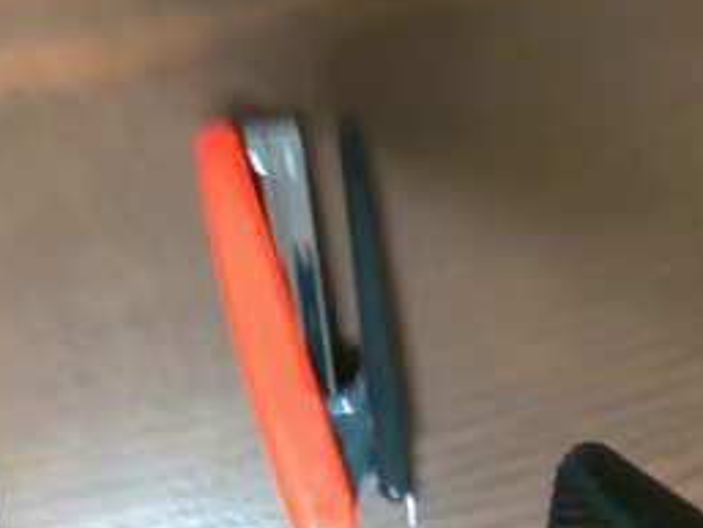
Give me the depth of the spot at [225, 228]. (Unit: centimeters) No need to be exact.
22 centimeters.
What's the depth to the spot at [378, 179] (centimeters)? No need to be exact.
23 centimeters.
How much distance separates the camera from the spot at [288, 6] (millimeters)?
231 millimeters.
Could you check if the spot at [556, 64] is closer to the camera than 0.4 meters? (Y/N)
Y.
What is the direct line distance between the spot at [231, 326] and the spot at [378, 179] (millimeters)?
54 millimeters.
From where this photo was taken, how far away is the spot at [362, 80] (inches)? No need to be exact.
9 inches.
